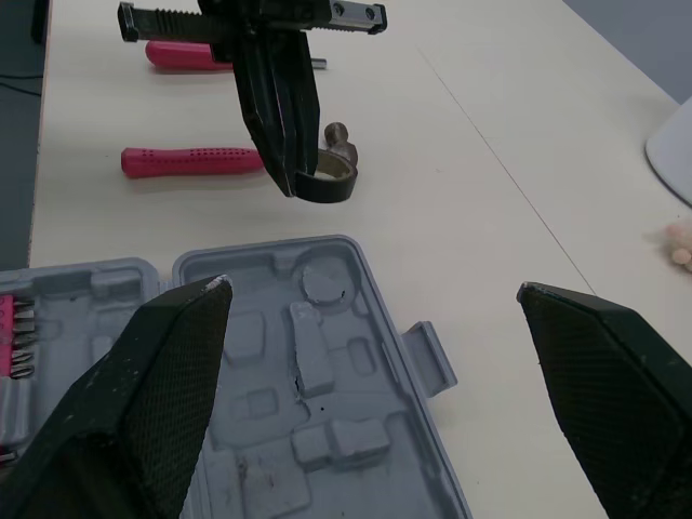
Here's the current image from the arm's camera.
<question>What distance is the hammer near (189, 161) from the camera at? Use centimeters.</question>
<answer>30.4</answer>
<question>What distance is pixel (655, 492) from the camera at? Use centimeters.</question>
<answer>6.1</answer>
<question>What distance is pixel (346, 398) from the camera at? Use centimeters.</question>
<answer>22.9</answer>
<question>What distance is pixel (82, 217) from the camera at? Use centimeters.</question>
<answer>27.4</answer>
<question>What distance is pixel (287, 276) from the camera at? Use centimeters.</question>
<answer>26.6</answer>
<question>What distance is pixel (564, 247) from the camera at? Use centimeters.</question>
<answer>36.1</answer>
